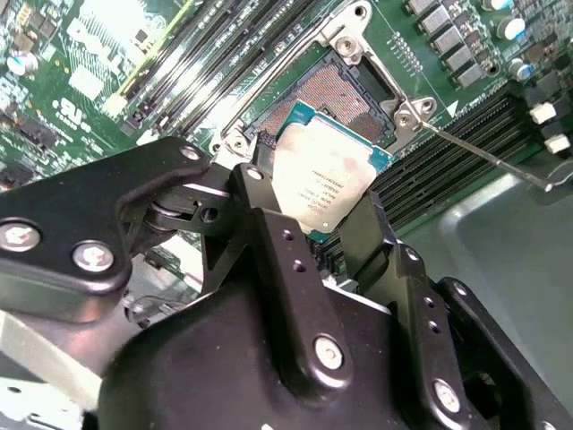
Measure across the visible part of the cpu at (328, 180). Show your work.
Real span ≈ 4.2 cm
Edges: (277, 146), (358, 200)
Apparent span = √((358 − 277)² + (200 − 146)²) = 97 px
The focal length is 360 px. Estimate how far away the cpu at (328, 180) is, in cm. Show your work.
Depth = focal length × real span ÷ apparent span = 360 × 4.2 ÷ 97 = 15.6 cm
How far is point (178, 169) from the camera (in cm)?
9.6
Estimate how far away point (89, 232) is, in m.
0.066
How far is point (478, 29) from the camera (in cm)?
15.5
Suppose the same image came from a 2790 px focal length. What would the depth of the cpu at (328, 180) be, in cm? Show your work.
Depth = focal length × real span ÷ apparent span = 2790 × 4.2 ÷ 97 = 120.8 cm
